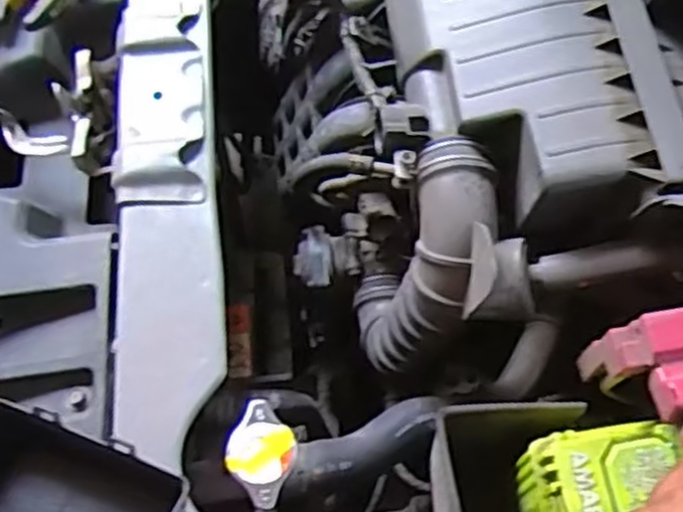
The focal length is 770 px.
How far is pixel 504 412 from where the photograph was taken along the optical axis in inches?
19.88

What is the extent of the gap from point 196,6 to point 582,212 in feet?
1.220

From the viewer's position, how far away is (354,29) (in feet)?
2.238

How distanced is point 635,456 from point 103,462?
12.61 inches

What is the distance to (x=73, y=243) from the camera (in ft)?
1.921

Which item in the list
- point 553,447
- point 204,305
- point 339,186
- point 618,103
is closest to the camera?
point 553,447

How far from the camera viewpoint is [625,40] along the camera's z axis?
497 millimetres

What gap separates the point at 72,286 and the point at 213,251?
0.353 ft

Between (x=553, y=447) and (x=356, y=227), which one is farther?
(x=356, y=227)

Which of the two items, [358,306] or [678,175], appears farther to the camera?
[358,306]

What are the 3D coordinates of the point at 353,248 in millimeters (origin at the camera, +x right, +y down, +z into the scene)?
(13, -7, 722)

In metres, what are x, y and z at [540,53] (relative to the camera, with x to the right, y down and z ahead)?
(0.140, -0.142, 0.522)

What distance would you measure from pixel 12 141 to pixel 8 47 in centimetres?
8.5

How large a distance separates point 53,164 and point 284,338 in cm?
30.3

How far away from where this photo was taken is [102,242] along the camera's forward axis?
585 millimetres

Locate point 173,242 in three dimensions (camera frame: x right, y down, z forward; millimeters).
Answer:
(-119, -10, 565)

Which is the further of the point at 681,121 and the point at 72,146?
the point at 72,146

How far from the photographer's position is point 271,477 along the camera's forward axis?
49.7 cm

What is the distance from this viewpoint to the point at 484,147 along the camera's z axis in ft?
1.719

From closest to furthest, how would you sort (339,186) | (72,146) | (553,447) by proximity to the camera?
(553,447) → (72,146) → (339,186)

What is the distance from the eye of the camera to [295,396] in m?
0.618

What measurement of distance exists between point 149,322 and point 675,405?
1.135 feet

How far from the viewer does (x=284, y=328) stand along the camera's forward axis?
2.771ft
